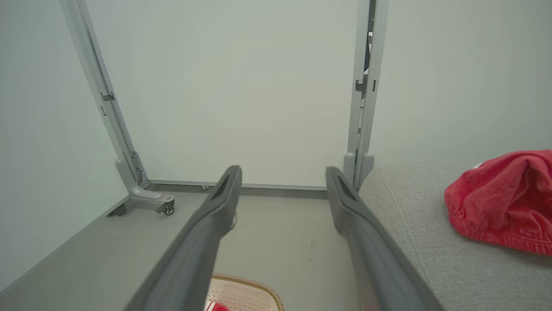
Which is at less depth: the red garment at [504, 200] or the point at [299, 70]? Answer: The red garment at [504, 200].
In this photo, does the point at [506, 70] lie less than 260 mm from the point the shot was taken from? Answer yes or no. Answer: No.
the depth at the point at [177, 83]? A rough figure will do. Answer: Approx. 80 cm.
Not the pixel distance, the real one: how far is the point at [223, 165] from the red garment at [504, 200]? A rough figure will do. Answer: Approx. 85 cm.
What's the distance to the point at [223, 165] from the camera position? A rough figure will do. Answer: Approx. 92 cm.
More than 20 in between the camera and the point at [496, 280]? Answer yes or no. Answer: No.
